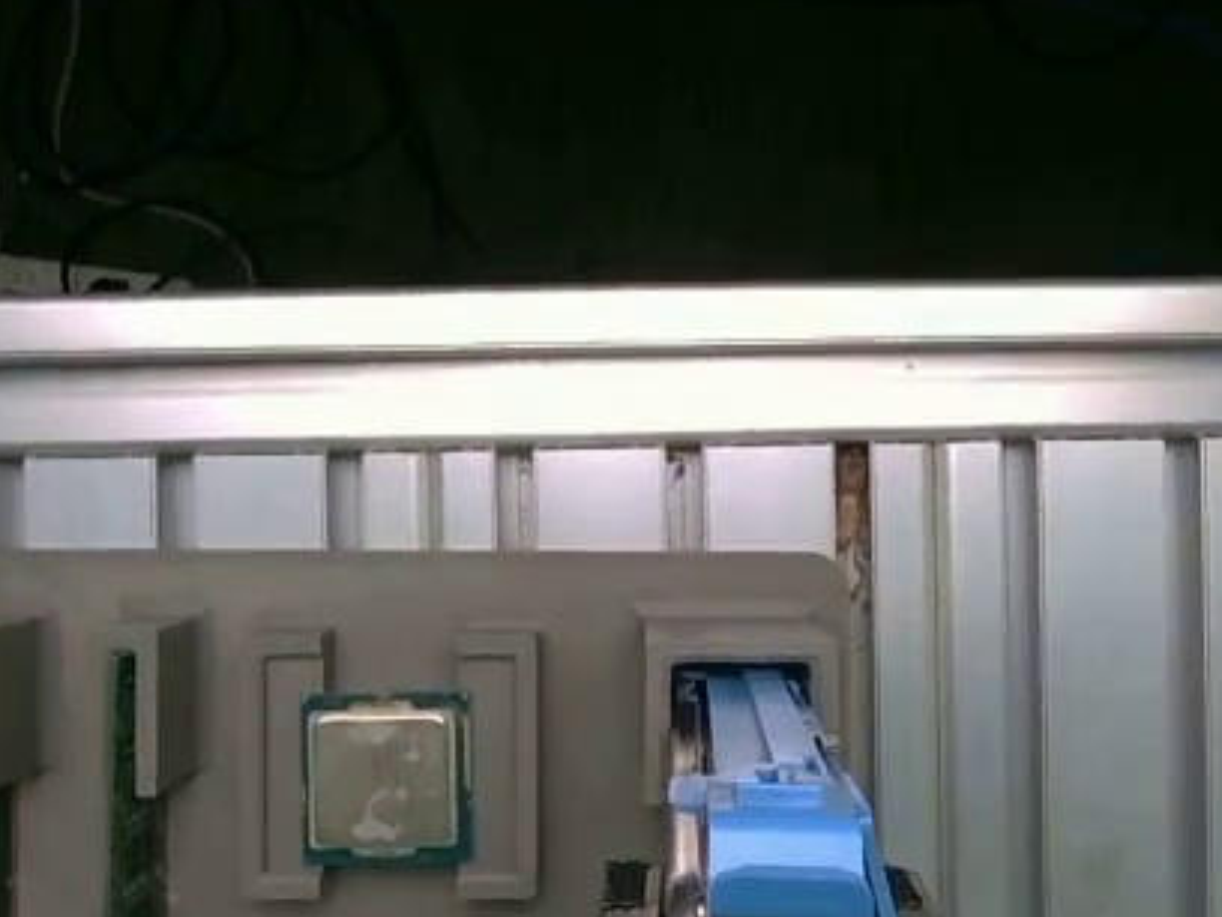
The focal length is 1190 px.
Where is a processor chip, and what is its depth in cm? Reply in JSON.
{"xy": [387, 780], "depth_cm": 25.7}
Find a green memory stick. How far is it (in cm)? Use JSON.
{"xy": [133, 891], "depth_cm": 25.3}
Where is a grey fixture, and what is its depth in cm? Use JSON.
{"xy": [202, 618], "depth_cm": 26.5}
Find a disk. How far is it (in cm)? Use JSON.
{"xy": [786, 879], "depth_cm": 12.9}
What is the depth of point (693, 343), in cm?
28.1
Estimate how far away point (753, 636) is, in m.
0.247
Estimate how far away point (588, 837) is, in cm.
26.8
